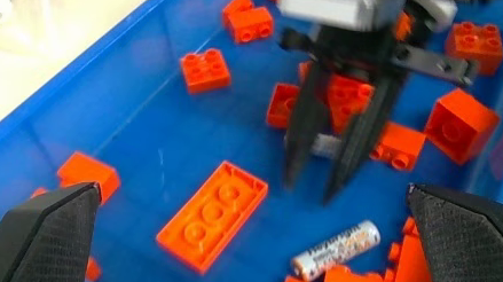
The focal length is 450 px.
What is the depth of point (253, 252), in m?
0.232
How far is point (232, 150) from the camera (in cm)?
27.7
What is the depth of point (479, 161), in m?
0.249
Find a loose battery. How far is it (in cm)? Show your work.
Position in the image: (336, 248)
Edge pixels: (294, 273), (378, 231)
Size in the image = √((378 − 294)² + (273 − 231)²) = 94 px
True size ≈ 4.8 cm
Depth = focal length × true size / size in the image = 450 × 4.8 / 94 = 23.0 cm
